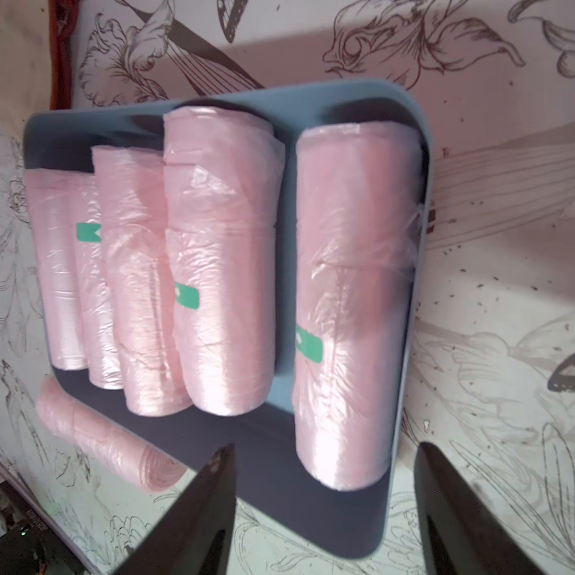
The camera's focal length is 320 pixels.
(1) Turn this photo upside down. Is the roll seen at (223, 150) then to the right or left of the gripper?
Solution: right
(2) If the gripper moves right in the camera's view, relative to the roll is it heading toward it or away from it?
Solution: away from it
